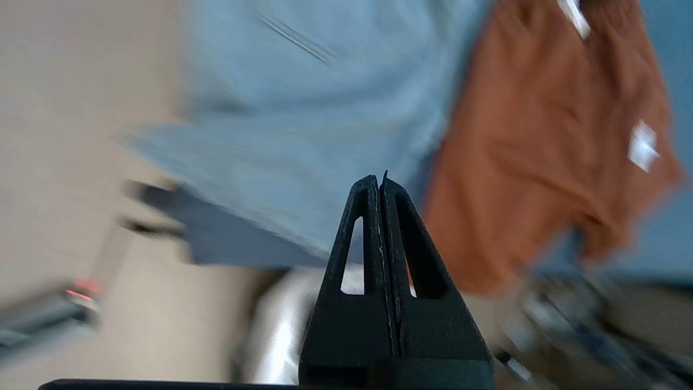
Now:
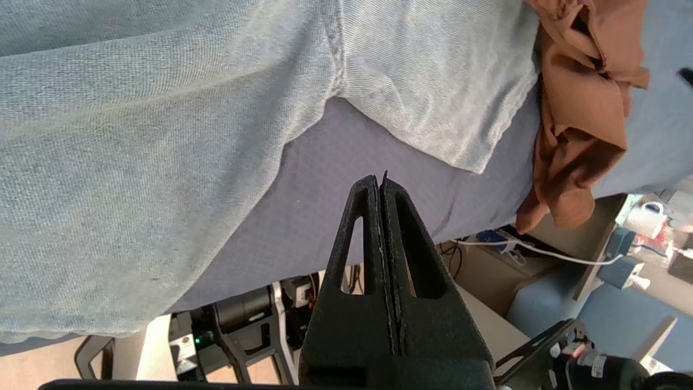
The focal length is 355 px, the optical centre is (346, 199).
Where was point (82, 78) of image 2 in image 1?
[348, 113]
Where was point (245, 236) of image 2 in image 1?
hidden
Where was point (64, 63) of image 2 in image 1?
[343, 108]
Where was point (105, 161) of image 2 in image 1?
[339, 153]
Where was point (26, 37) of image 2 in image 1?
[331, 101]
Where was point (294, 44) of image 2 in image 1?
[422, 108]
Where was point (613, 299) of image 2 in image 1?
out of view
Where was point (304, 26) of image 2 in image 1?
[427, 101]
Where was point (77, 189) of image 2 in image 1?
[327, 163]
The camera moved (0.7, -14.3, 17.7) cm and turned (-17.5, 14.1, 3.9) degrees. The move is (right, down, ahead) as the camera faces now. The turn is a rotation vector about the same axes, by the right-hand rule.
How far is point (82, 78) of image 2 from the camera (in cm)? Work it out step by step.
In image 1: (348, 113)
Lens distortion: small
Without the rotation = (348, 113) rotated by (17.5, -14.1, -3.9) degrees = (241, -18)
Shift in x = 241 - 82 = 159 px
Pixels from centre = 241 - 346 = -105 px
Depth = (focal length · move right - pixels from centre · move ahead) / shift = (355 · 0.7 - (-105) · 17.7) / 159 = (248.5 - (-1858.5)) / 159 = 2107 / 159 = 13.3 cm
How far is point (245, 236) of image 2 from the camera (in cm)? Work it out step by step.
In image 1: hidden, so can't triangulate
Depth ≈ 24.4 cm
